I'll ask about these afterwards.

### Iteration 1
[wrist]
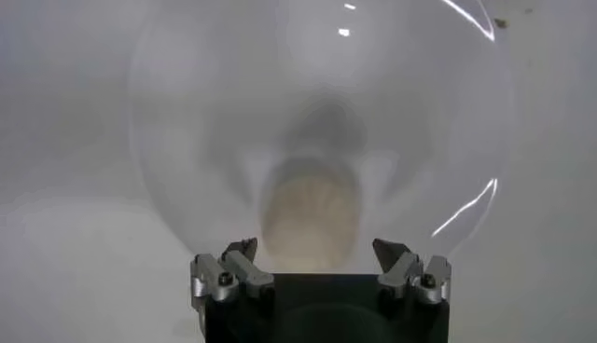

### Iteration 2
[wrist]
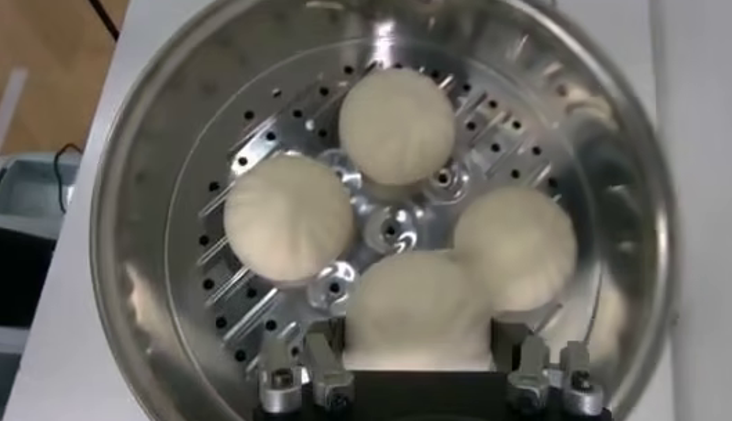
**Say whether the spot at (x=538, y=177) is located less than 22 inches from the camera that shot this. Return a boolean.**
True

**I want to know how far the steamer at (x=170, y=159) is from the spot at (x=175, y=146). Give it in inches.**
0.3 inches.

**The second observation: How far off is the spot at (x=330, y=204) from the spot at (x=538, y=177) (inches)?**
5.8 inches.

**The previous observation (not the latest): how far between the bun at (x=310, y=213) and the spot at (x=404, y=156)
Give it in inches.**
3.9 inches.

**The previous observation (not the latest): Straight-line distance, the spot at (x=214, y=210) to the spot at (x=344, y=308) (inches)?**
6.3 inches.

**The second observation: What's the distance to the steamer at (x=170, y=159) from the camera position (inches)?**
11.2 inches.

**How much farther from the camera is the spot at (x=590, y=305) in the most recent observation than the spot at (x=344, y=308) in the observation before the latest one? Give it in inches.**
5.4 inches.

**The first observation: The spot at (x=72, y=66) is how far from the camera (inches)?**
9.8 inches.

